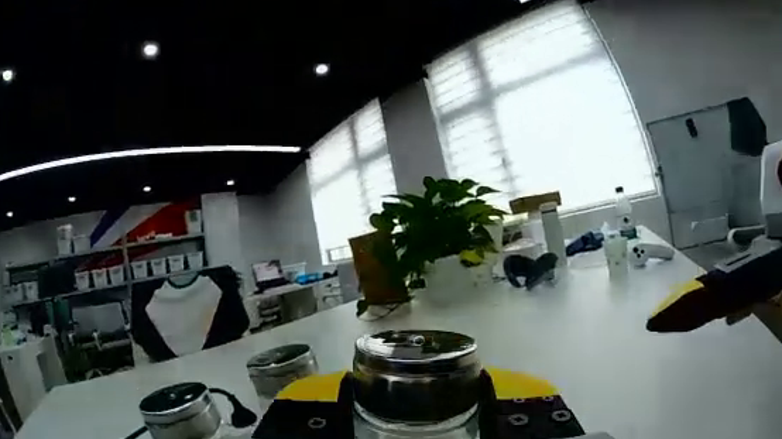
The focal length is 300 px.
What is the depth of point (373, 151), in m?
3.303
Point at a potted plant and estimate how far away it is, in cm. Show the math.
Location: (431, 227)
Opposite edges: (396, 261), (493, 206)
Apparent size = sqrt((493 - 396)^2 + (261 - 206)^2) = 112 px
True size ≈ 32.2 cm
Distance from the camera = focal length * true size / apparent size = 300 * 32.2 / 112 = 86.2 cm
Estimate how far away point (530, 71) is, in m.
2.042
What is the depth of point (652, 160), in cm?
154.8
